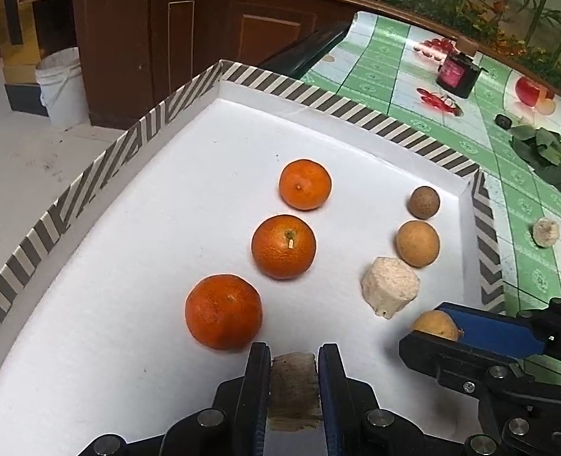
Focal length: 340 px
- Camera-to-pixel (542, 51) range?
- 35.9 inches.
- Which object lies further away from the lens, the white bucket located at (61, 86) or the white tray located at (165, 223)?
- The white bucket.
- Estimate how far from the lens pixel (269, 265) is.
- 6.2 inches.
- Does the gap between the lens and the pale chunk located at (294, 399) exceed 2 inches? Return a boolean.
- True
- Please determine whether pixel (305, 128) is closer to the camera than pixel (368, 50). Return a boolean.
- True
